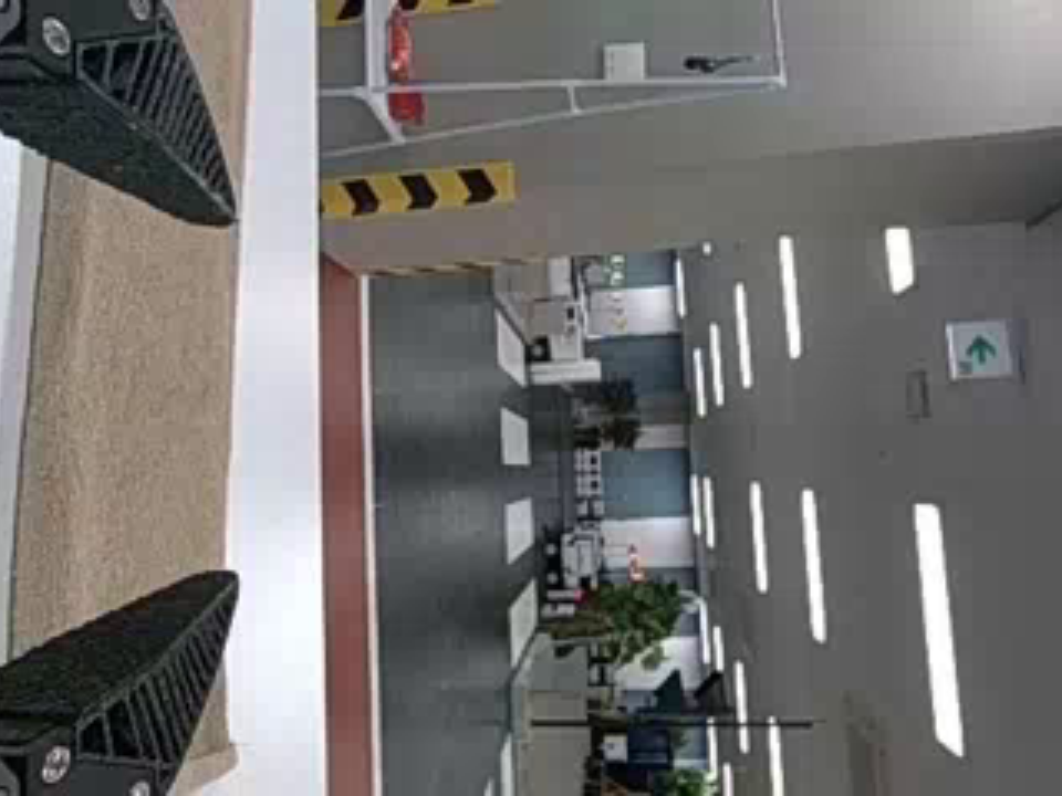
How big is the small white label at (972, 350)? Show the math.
Real span: about 22.6 cm
Endpoints: (951, 352), (1011, 347)
Span in pixels = sqrt((1011 - 951)^2 + (352 - 347)^2) = 60 px
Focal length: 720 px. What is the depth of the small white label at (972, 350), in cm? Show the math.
Depth = focal length * real span / span in pixels = 720 * 22.6 / 60 = 271.2 cm
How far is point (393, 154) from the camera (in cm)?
225.4
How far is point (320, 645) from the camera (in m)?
0.617
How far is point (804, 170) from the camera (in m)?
2.187
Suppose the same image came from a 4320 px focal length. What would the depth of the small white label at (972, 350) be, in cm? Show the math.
Depth = focal length * real span / span in pixels = 4320 * 22.6 / 60 = 1627.2 cm
